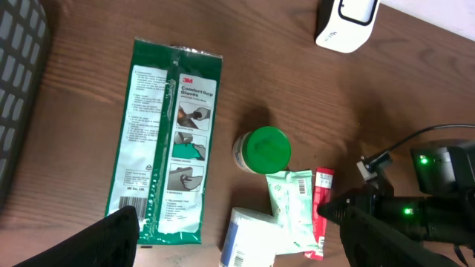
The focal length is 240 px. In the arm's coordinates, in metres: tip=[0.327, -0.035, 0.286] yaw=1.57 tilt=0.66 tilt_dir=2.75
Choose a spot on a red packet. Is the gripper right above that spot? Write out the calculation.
Red packet: at (323, 177)
Spot straight below the gripper: (184, 182)
Error right in the picture ≈ 0.250 m
Error up in the picture ≈ 0.008 m
Picture right, in the arm's axes = (cos(yaw), sin(yaw)) = (cos(1.57), sin(1.57)) = (0.001, 1.000)
Picture up, in the arm's axes = (-sin(yaw), cos(yaw)) = (-1.000, 0.001)
Move = error right * picture right + error up * picture up = 0.250 * (0.001, 1.000) + 0.008 * (-1.000, 0.001) = (-0.008, 0.250) m
Target = tip + move = (0.327, -0.035) + (-0.008, 0.250) = (0.319, 0.215) m
Length of the move = sqrt((-0.008)^2 + 0.250^2) = 0.250 m
Lined up (within 0.02 m)? 0.250 >= 0.02, so no
